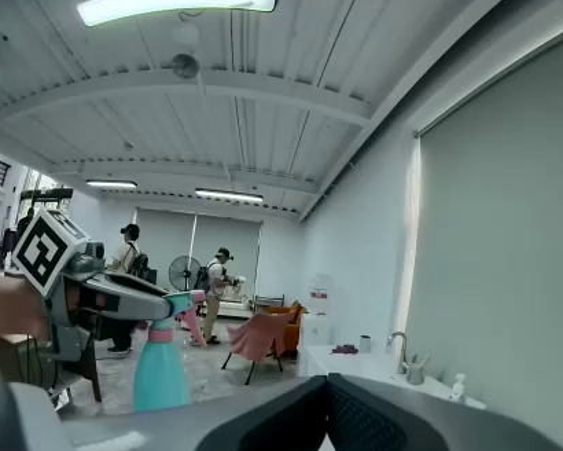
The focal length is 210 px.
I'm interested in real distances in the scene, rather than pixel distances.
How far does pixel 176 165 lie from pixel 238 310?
10.455 feet

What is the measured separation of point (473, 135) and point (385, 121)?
103.8 cm

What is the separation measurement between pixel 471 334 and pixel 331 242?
7.197ft

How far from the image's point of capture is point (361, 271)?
174.9cm

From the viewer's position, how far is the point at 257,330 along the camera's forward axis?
2.128 m

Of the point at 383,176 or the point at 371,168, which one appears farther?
the point at 371,168

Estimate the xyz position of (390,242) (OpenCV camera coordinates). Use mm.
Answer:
(795, 105, 1389)

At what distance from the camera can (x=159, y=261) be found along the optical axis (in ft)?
15.297

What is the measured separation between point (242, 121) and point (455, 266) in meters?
2.555

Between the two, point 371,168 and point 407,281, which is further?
point 371,168

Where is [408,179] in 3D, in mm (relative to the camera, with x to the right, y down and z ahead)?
(936, -388, 1406)

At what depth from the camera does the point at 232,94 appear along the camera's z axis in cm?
174.4

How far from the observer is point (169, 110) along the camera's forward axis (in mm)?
2318

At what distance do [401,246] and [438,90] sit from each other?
113.9cm

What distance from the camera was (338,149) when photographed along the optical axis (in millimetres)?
2621

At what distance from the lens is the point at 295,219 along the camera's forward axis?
4.993 m

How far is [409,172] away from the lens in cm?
142.2

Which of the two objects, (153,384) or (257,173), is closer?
(153,384)

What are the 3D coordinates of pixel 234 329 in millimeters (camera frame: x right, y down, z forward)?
(-600, 1191, 2279)

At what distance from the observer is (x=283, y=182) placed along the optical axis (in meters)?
3.656

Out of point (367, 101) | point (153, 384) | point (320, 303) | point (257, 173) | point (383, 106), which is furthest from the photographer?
point (257, 173)

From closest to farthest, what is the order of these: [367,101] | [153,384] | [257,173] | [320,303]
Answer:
[153,384]
[367,101]
[320,303]
[257,173]

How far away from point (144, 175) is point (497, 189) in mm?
5114
